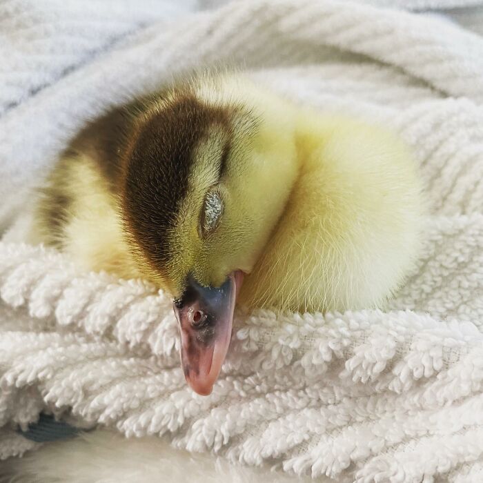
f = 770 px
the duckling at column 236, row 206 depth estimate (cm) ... 13
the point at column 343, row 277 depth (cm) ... 13
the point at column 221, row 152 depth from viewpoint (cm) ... 12
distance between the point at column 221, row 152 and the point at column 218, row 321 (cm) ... 3
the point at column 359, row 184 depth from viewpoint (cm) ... 13
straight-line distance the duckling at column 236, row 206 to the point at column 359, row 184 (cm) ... 2
